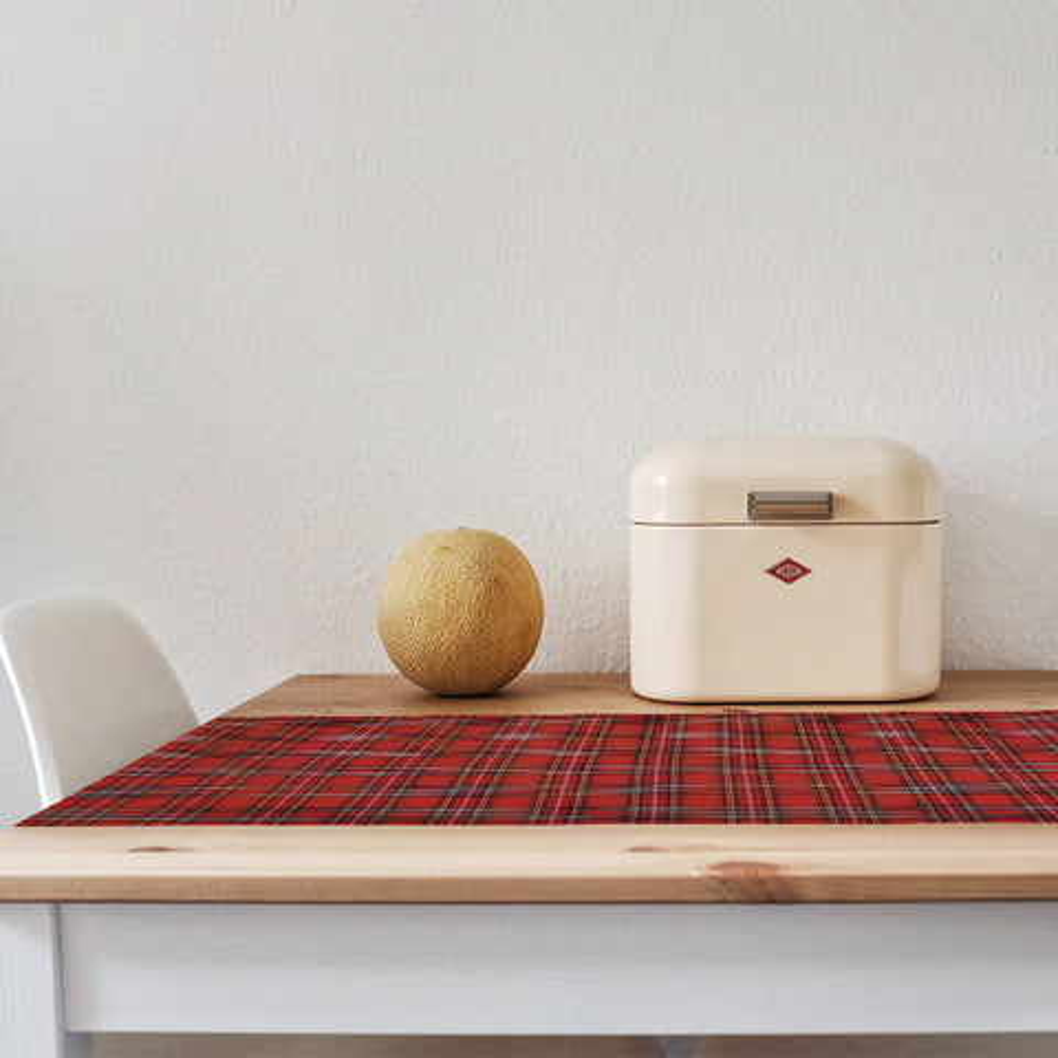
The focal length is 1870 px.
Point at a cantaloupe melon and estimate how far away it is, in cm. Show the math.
Pixel: (461, 611)
Edge pixels: (459, 693), (463, 530)
Size in the image = √((463 - 459)² + (693 - 530)²) = 163 px
Physical size ≈ 16.3 cm
Distance from the camera = focal length × physical size / size in the image = 1870 × 16.3 / 163 = 187.0 cm
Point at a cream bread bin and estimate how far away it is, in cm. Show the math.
Pixel: (785, 571)
Edge pixels: (631, 571), (940, 569)
Size in the image = √((940 - 631)² + (571 - 569)²) = 309 px
Physical size ≈ 29.9 cm
Distance from the camera = focal length × physical size / size in the image = 1870 × 29.9 / 309 = 180.9 cm
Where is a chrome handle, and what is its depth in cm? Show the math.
Pixel: (790, 505)
Edge pixels: (746, 508), (832, 505)
Size in the image = √((832 - 746)² + (508 - 505)²) = 86 px
Physical size ≈ 8.3 cm
Distance from the camera = focal length × physical size / size in the image = 1870 × 8.3 / 86 = 180.5 cm
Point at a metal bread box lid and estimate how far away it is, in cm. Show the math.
Pixel: (783, 481)
Edge pixels: (631, 483), (940, 483)
Size in the image = 940 - 631 = 309 px
Physical size ≈ 29.8 cm
Distance from the camera = focal length × physical size / size in the image = 1870 × 29.8 / 309 = 180.3 cm
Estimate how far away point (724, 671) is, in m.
1.817
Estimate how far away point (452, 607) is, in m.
1.855
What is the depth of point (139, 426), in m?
2.117
